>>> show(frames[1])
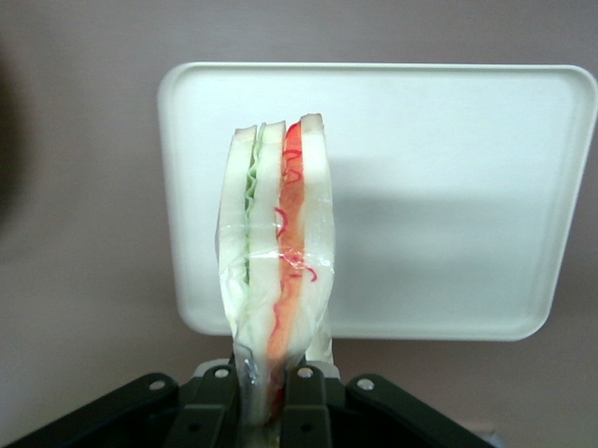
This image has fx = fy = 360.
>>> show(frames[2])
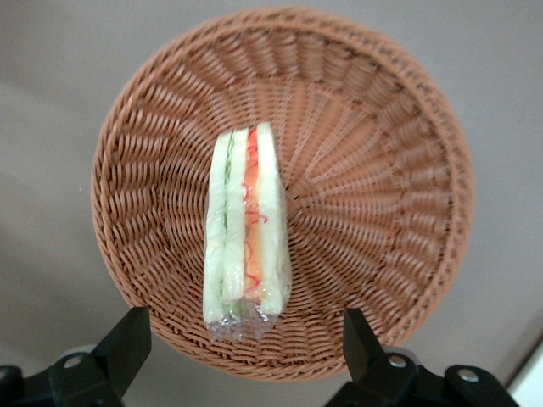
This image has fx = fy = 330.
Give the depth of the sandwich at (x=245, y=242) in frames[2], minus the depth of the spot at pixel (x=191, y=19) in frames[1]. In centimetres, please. -9.9 cm
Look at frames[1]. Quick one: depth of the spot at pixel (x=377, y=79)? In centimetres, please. 31.5 cm
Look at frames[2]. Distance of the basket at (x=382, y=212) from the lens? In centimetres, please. 28.8 cm
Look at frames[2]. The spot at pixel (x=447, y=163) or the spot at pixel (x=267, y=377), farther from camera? The spot at pixel (x=267, y=377)
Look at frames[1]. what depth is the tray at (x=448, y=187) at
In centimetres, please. 33.9 cm
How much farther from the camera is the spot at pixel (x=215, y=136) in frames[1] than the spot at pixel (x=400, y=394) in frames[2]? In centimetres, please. 24.3 cm
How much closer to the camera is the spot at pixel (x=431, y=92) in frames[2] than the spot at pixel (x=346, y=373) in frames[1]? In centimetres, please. 17.7 cm
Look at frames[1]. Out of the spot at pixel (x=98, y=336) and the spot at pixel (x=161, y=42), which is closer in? The spot at pixel (x=161, y=42)
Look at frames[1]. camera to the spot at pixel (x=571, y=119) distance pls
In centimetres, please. 31.8 cm
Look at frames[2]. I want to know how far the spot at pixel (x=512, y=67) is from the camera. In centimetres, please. 27.0 cm
